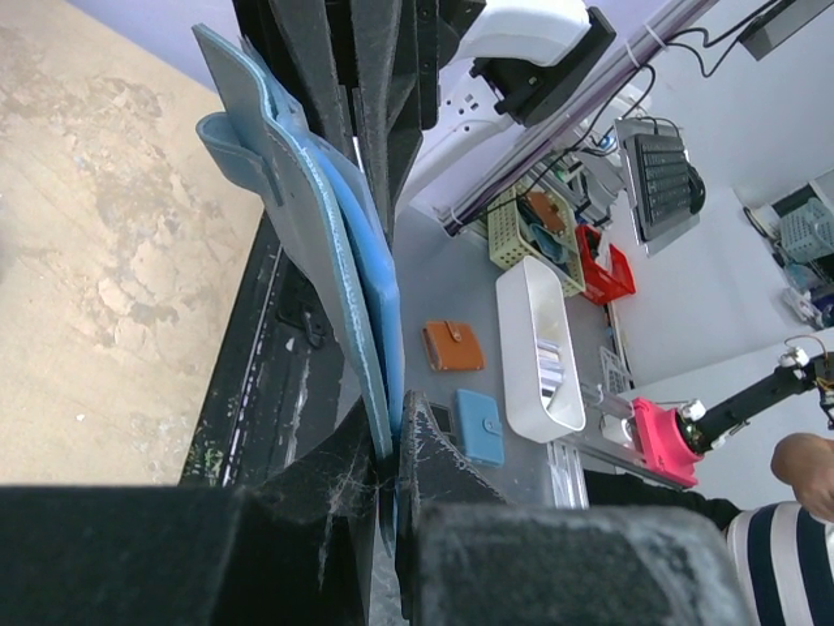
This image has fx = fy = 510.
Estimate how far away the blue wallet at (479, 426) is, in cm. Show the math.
Actual size ≈ 10.4 cm
Opposite edges: (476, 392), (483, 463)
Apparent size = √((483 − 476)² + (463 − 392)²) = 71 px
Distance from the camera = focal length × actual size ÷ apparent size = 510 × 10.4 ÷ 71 = 74.7 cm
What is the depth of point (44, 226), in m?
0.504
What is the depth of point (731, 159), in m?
2.669
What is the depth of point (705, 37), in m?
0.627
